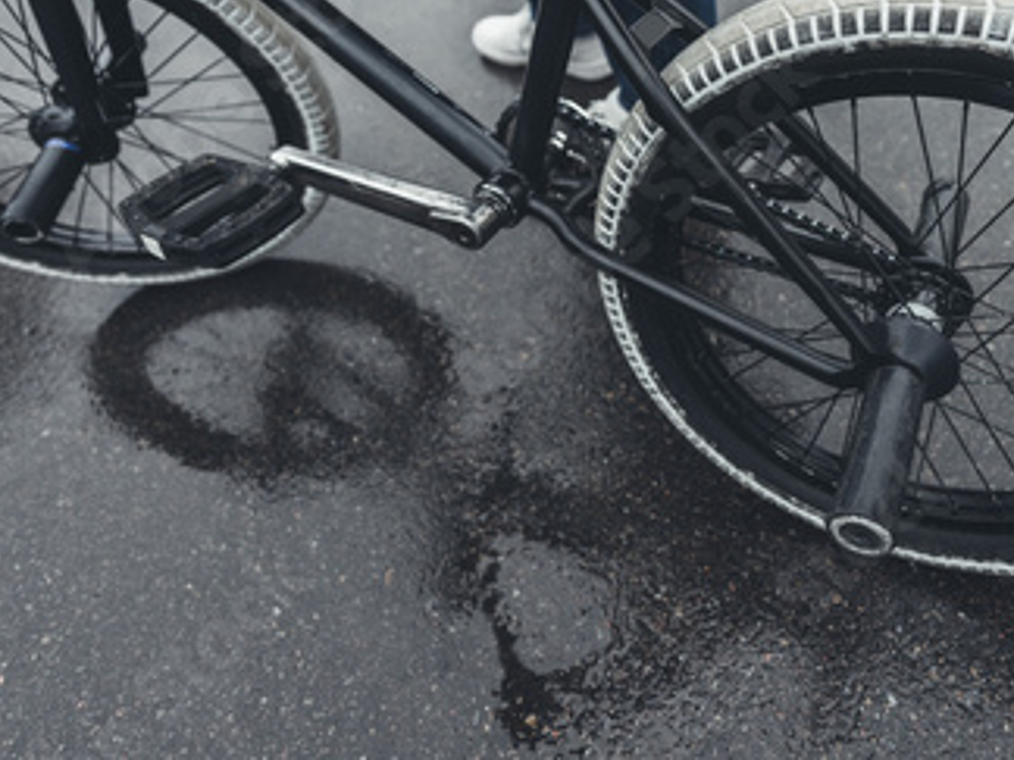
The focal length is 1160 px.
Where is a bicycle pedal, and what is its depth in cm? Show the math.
Position in the image: (211, 211)
Edge pixels: (123, 220), (298, 198)
Apparent span = √((298 − 123)² + (220 − 198)²) = 176 px
Actual span ≈ 12.7 cm
Distance = focal length × actual span ÷ apparent span = 1160 × 12.7 ÷ 176 = 83.7 cm
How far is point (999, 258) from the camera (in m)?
0.928
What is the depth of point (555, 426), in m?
0.822
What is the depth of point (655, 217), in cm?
67.5
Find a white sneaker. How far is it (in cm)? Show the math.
Position in the image: (524, 32)
Edge pixels: (474, 29), (608, 64)
Apparent span = √((608 − 474)² + (64 − 29)²) = 138 px
Actual span ≈ 13.3 cm
Distance = focal length × actual span ÷ apparent span = 1160 × 13.3 ÷ 138 = 111.8 cm
